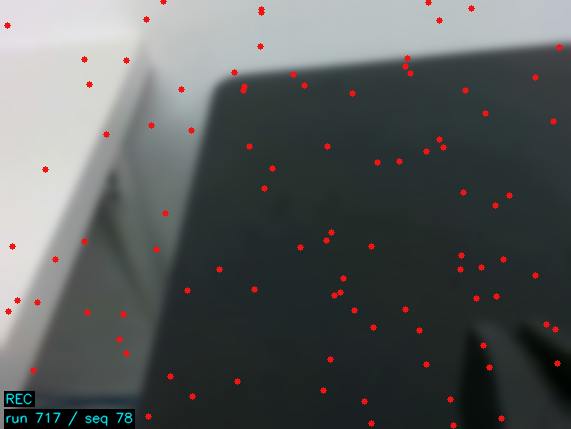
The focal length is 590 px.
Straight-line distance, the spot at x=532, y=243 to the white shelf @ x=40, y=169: 33.1 centimetres.
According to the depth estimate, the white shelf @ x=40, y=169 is 41.1 centimetres from the camera.
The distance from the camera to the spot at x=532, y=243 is 37.5 centimetres.
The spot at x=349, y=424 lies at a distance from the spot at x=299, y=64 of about 34.6 centimetres.
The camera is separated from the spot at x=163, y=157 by 61.9 centimetres.
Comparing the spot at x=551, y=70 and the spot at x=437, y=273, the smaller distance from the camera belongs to the spot at x=437, y=273.
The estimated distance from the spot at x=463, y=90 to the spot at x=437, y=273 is 20.6 centimetres.
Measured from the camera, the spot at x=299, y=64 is 54.8 centimetres away.
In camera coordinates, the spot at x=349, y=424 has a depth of 30.8 centimetres.
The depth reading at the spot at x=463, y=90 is 50.5 centimetres.
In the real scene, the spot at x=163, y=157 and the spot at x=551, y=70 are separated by 37.6 centimetres, point to point.
